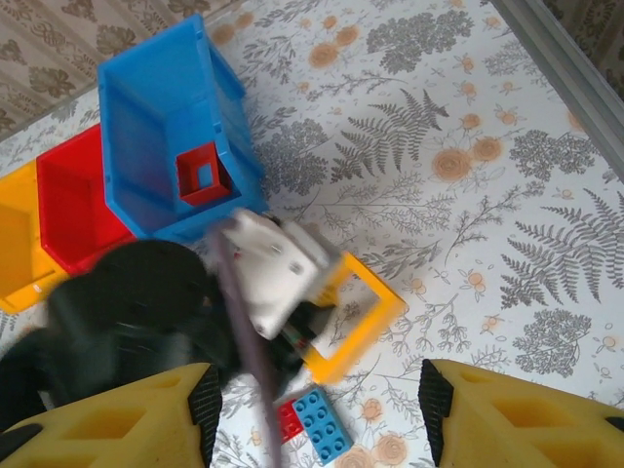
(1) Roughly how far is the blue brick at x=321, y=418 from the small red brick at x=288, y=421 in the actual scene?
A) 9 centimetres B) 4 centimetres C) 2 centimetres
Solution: B
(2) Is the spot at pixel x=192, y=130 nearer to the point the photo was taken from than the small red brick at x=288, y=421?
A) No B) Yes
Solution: A
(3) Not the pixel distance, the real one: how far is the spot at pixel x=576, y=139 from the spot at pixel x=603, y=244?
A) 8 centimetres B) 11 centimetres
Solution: B
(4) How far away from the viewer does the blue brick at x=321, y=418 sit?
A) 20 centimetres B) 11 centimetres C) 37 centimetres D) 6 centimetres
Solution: C
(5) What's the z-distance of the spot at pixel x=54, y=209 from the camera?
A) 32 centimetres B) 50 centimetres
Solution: B
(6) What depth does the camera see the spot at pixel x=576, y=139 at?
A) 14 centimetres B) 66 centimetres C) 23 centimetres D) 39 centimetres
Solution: D
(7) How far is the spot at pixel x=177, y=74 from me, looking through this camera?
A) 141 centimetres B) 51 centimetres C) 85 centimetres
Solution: B
